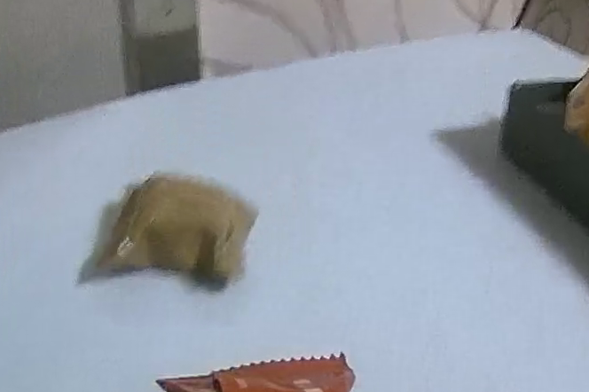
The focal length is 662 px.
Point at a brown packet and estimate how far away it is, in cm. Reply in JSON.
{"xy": [175, 237], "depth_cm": 26.1}
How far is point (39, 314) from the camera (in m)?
0.26
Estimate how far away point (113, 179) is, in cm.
33.3
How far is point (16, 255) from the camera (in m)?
0.29
